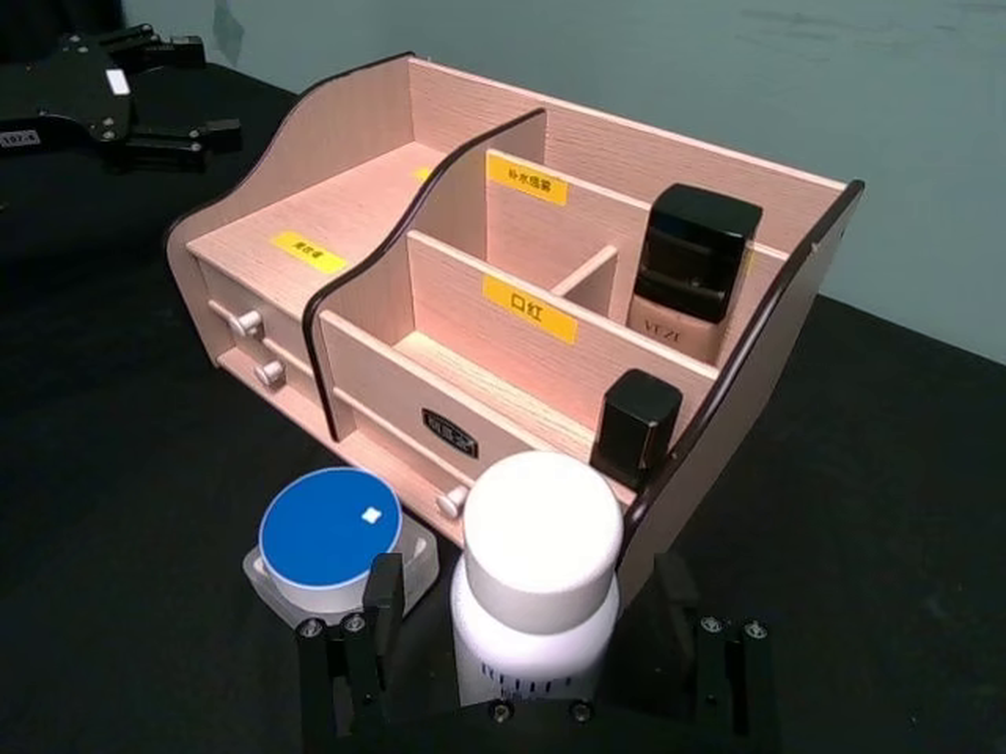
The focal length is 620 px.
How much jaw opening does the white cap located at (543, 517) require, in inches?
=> 1.3
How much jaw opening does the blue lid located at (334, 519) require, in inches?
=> 2.1
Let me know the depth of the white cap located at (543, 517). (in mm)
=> 137
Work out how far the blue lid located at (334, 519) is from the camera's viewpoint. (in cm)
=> 23.6
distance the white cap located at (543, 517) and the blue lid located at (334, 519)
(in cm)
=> 12.5
